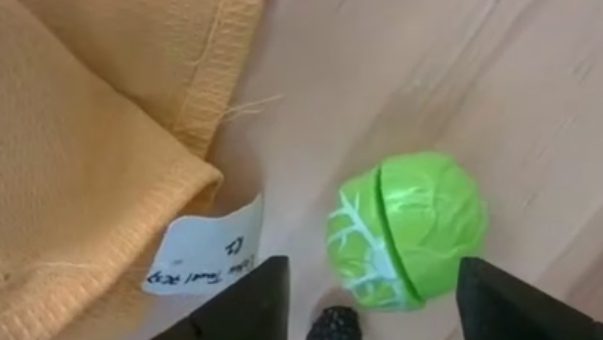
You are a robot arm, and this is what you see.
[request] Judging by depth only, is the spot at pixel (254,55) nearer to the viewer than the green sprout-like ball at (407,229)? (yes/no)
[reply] No.
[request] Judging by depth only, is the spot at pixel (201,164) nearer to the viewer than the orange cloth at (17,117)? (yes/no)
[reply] No.
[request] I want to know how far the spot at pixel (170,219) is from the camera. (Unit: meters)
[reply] About 0.15 m from the camera.
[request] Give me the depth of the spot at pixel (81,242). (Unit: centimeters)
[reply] Somewhere near 15 cm.
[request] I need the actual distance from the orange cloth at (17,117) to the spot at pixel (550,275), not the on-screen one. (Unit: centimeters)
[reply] Somewhere around 18 cm.
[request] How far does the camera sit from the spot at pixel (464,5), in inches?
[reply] I'd say 6 in.
